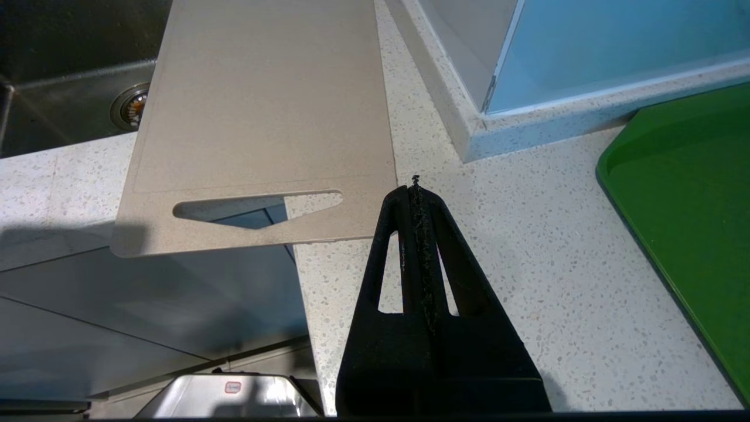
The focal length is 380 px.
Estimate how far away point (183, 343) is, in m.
0.734
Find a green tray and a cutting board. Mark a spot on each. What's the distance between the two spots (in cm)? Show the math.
Green tray: at (672, 169), depth ≈ 34.8 cm
Cutting board: at (264, 125), depth ≈ 37.1 cm
Gap across the image ≈ 38.7 cm
Depth gap = 37.1 − 34.8 = 2.3 cm
Total distance = √(gap across the image² + depth gap²) = √(38.7² + 2.3²) = 38.8 cm
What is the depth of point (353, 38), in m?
0.417
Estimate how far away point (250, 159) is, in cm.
35.5
